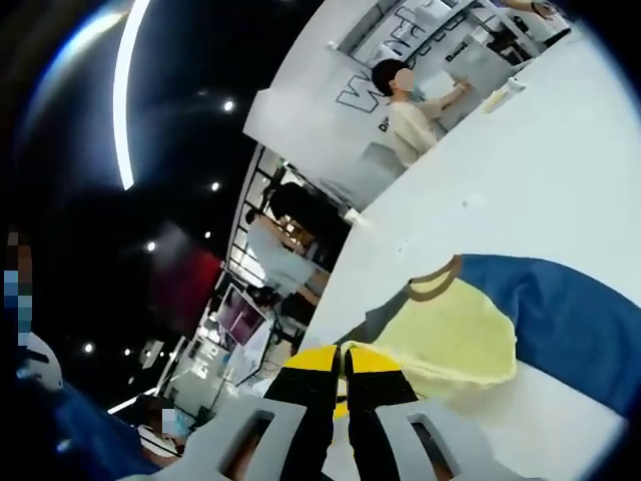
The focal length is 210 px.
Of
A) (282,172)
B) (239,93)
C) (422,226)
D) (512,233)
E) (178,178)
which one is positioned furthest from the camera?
(282,172)

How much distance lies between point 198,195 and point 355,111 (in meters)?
2.978

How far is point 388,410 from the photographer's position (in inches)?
2.02

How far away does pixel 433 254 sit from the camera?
446mm

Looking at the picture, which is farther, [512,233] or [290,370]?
[512,233]

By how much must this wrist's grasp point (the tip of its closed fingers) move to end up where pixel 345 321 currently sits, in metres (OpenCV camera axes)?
(0.027, 0.157, 0.489)

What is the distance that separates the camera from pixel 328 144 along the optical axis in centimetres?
253.5

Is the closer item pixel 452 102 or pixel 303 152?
pixel 452 102

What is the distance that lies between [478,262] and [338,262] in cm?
80.7

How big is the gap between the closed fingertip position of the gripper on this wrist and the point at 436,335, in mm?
246

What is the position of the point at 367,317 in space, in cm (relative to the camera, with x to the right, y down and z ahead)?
(8.7, 16.6, 50.8)

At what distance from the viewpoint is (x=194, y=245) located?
713mm

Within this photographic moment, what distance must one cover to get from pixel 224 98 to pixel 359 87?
178.6 cm

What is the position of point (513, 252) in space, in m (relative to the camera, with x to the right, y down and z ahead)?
(0.284, 0.002, 0.244)

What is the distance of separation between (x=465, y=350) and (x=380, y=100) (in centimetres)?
270.5

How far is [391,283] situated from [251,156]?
161.96 inches

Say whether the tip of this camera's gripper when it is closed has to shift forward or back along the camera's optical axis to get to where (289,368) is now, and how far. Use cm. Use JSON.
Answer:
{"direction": "back", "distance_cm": 4.5}

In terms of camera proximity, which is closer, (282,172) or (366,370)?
(366,370)

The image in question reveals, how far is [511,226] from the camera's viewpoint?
26.9 cm

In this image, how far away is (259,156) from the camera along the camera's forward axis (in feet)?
12.073

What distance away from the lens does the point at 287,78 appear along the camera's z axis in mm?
2060

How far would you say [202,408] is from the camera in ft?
12.416

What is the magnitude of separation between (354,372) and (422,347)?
288mm

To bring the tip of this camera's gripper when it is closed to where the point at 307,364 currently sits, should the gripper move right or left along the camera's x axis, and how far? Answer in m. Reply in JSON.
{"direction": "left", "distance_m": 0.022}

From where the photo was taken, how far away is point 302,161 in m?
2.716

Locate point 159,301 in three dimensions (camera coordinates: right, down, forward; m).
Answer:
(-0.936, 0.273, 0.846)

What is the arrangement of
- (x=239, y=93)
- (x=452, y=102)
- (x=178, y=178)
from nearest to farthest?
1. (x=452, y=102)
2. (x=239, y=93)
3. (x=178, y=178)
